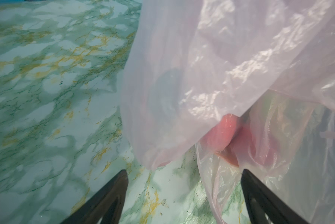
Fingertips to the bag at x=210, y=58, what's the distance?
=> 3.2 in
